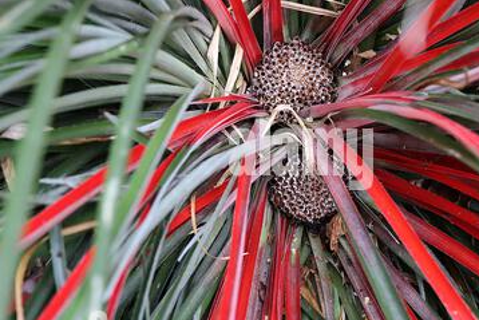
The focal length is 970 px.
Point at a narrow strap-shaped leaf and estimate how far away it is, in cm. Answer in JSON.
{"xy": [414, 247], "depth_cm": 98.8}
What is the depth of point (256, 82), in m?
1.178
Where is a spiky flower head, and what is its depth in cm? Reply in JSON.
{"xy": [292, 79], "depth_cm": 116.4}
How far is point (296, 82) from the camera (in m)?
1.163
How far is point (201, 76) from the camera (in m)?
1.123
